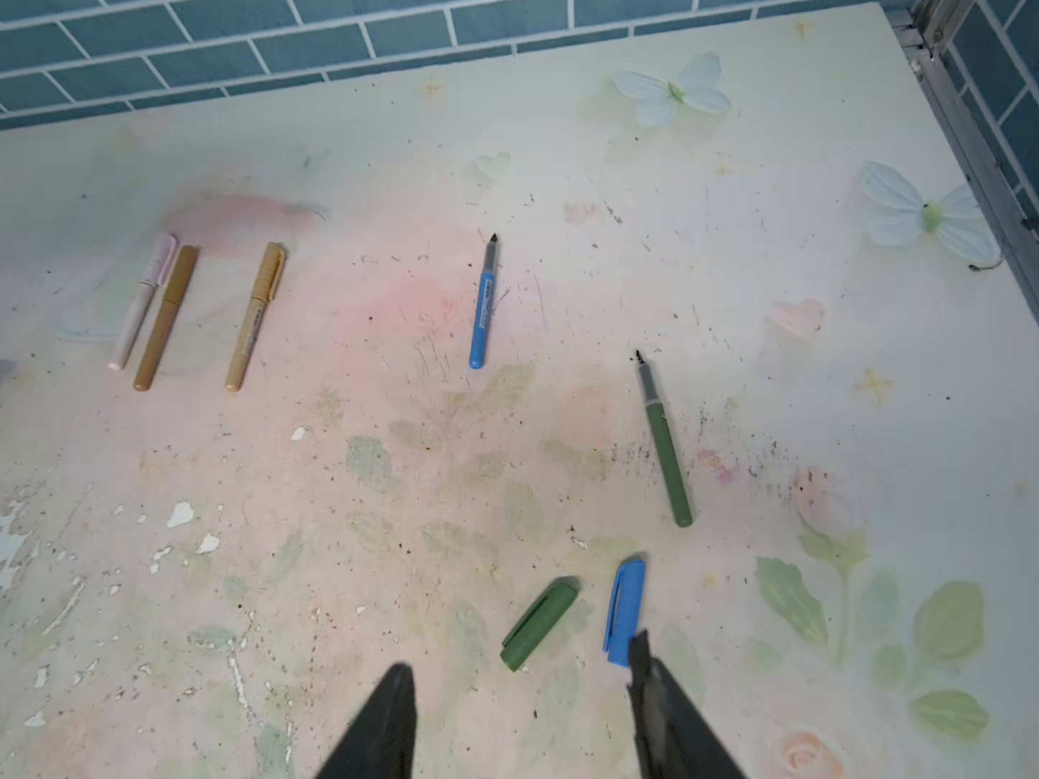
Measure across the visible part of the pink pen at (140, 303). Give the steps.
Actual size ≈ 13.4 cm
Edge pixels: (112, 368), (170, 235)
Apparent size = √((170 - 112)² + (368 - 235)²) = 145 px
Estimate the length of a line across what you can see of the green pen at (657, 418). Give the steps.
Actual size ≈ 12.2 cm
Edge pixels: (639, 351), (686, 526)
Apparent size = √((686 - 639)² + (526 - 351)²) = 181 px
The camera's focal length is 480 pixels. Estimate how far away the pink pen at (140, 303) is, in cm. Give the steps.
Distance = focal length × actual size / apparent size = 480 × 13.4 / 145 = 44.4 cm
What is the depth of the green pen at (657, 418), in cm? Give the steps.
Distance = focal length × actual size / apparent size = 480 × 12.2 / 181 = 32.4 cm
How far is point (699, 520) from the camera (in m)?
0.318
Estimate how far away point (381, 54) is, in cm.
53.2
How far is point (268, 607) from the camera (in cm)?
33.1
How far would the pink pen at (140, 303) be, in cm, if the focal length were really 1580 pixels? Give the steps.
Distance = focal length × actual size / apparent size = 1580 × 13.4 / 145 = 146.0 cm
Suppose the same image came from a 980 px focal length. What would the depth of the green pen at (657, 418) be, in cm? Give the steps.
Distance = focal length × actual size / apparent size = 980 × 12.2 / 181 = 66.1 cm
